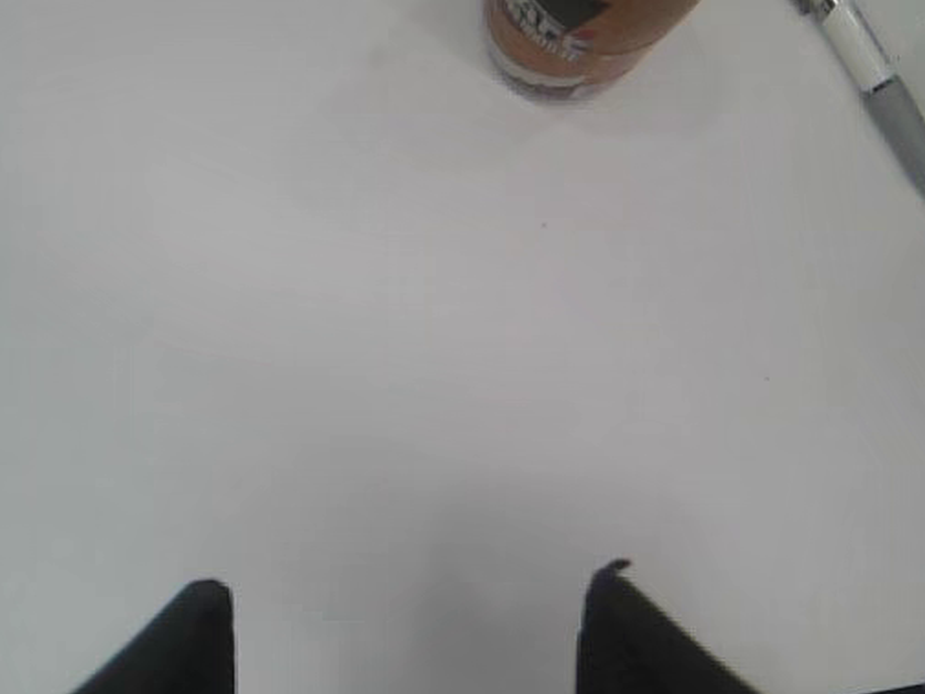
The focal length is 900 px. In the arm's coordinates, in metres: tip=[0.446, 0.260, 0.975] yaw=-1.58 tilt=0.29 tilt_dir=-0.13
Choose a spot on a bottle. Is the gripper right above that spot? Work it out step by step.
Bottle: at (561, 46)
Going straight down, the gripper lands at: (378, 443)
Gap right in the picture ≈ 0.053 m
Gap up in the picture ≈ 0.125 m
Picture right, in the arm's axes = (cos(yaw), sin(yaw)) = (cos(-1.58), sin(-1.58)) = (-0.009, -1.000)
Picture up, in the arm's axes = (-sin(yaw), cos(yaw)) = (1.000, -0.009)
Move = gap right × picture right + gap up × picture up = 0.053 × (-0.009, -1.000) + 0.125 × (1.000, -0.009) = (0.125, -0.054) m
Goal = tip + move = (0.446, 0.260) + (0.125, -0.054) = (0.571, 0.206) m
Length of the move = √(0.125² + (-0.054)²) = 0.136 m
Lined up (within 0.02 m)? 0.136 ≥ 0.02, so no
